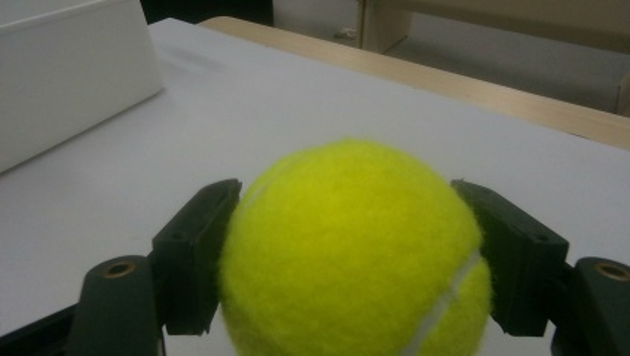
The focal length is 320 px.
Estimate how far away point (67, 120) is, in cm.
26.8
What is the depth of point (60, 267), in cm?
19.3
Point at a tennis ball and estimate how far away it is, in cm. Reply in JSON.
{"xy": [355, 275], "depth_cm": 6.4}
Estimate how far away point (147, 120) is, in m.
0.298
